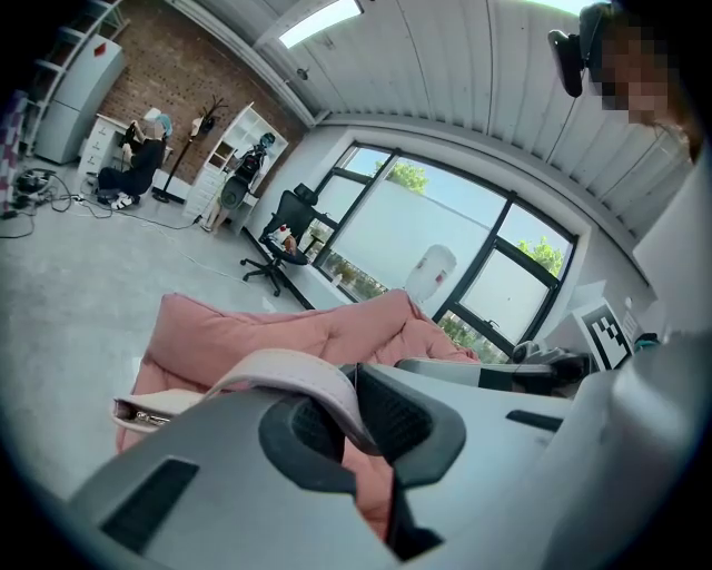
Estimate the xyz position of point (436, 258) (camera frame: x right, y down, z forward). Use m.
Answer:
(0.663, -0.181, 1.273)

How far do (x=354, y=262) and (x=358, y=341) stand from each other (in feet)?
6.077

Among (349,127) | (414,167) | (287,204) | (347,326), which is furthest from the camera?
(349,127)

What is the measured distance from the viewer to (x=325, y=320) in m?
0.481

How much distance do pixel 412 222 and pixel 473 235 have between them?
74.9 cm

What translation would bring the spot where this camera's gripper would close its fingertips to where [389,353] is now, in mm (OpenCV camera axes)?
(100, 164, 371)

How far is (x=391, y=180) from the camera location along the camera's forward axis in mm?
2225

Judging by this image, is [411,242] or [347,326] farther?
[411,242]

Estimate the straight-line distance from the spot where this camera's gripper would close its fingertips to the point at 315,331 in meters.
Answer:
0.370

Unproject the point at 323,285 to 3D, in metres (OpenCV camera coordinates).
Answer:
(-0.367, 0.050, 1.991)

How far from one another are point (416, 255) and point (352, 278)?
883 millimetres

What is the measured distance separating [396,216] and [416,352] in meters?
2.006

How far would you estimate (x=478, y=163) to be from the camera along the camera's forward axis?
146.0 centimetres

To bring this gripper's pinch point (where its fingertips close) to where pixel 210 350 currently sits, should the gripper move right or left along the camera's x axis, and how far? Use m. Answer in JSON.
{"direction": "left", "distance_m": 0.295}

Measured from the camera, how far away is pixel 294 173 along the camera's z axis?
2688 millimetres

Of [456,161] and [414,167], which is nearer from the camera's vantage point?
[456,161]

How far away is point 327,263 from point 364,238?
65.1 centimetres

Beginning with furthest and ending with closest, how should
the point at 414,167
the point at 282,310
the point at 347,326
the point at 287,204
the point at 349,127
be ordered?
the point at 349,127 → the point at 414,167 → the point at 287,204 → the point at 282,310 → the point at 347,326

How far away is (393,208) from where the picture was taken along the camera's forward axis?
214.5 cm

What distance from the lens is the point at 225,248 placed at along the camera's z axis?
1.932 meters

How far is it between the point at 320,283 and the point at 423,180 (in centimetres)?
193.0

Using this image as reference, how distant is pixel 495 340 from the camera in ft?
4.577

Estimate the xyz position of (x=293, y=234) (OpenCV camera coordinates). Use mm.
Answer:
(-757, -586, 2001)

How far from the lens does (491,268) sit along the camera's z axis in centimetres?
151.4

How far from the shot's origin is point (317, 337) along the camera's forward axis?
446 millimetres

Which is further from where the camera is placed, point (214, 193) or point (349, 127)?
point (349, 127)

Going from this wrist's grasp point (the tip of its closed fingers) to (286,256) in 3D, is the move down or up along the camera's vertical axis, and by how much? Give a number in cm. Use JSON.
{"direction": "up", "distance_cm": 30.7}
